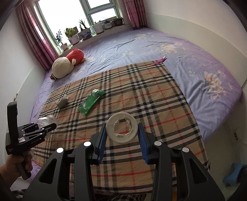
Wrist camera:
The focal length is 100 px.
Operator: how long the green plastic packet at (x=91, y=102) is? Tell me briefly.
Robot: Roughly 8.8 cm.
